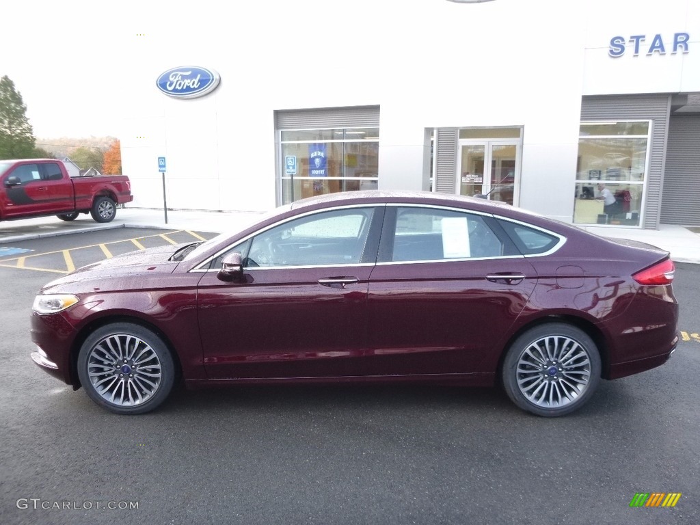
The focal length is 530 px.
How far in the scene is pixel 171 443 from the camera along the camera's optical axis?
11.7ft

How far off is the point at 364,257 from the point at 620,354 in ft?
6.47

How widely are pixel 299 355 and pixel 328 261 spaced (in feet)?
2.30

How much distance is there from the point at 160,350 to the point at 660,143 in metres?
14.4

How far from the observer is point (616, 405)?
4.15m

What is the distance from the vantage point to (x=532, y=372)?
388cm

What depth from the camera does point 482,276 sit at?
12.4 feet

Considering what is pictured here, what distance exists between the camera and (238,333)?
3.81 m

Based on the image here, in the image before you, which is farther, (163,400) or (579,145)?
(579,145)

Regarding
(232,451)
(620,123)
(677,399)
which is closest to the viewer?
(232,451)

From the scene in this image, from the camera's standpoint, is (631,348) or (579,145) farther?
(579,145)

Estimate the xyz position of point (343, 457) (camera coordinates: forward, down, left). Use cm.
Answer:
(339, 124, 4)

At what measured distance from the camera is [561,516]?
283cm

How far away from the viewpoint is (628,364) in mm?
3895

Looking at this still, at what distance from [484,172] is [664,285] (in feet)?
41.7

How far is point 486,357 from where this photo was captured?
386 centimetres

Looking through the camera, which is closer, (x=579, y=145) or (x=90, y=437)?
(x=90, y=437)

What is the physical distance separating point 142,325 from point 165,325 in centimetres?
20

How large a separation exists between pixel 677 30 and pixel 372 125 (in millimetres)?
8333

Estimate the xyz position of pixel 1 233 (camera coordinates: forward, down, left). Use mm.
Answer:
(14172, -770, 9227)

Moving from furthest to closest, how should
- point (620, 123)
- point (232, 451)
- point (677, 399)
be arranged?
point (620, 123)
point (677, 399)
point (232, 451)

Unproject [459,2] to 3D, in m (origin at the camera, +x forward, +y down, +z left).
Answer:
(14.25, -6.93, -2.90)

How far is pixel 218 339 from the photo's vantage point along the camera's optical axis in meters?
3.83
